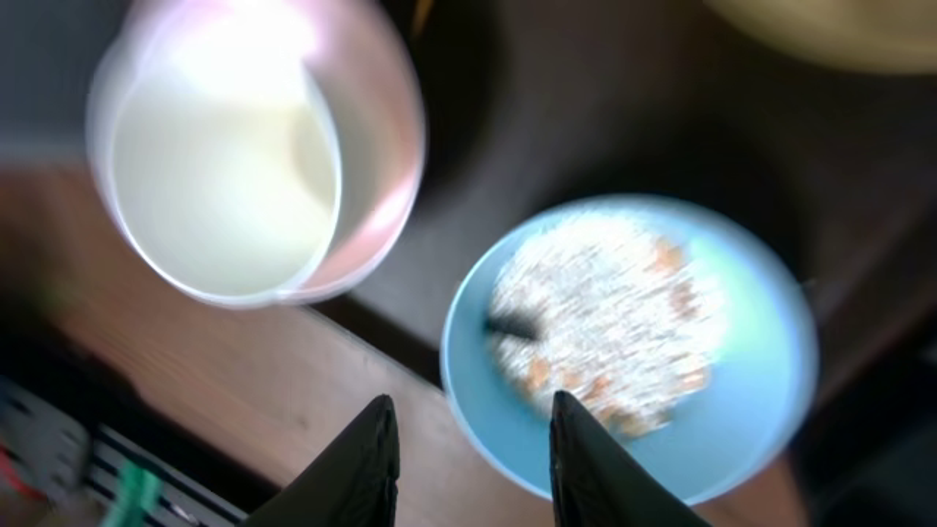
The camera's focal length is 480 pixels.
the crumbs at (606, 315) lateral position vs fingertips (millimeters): right by 62
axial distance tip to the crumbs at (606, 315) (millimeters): 109
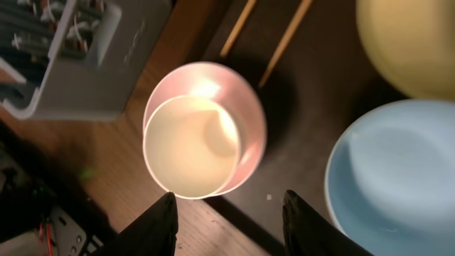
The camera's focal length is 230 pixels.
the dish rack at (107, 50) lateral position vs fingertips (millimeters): left by 116
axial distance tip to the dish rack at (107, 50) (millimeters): 163
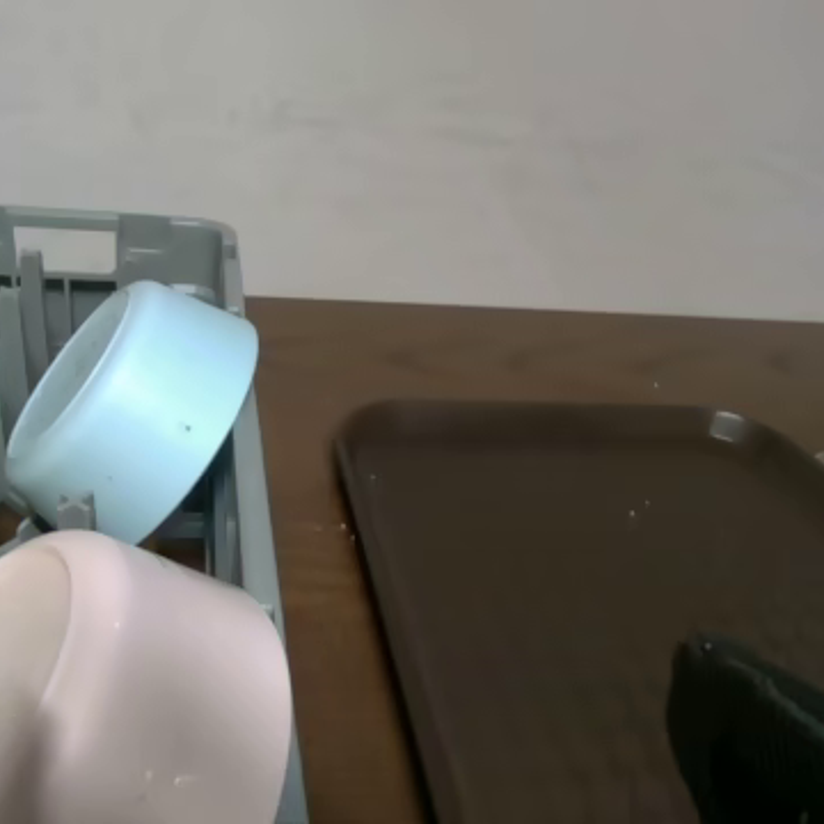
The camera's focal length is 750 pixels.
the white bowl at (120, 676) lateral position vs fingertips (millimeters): left by 36
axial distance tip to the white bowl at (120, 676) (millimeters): 32
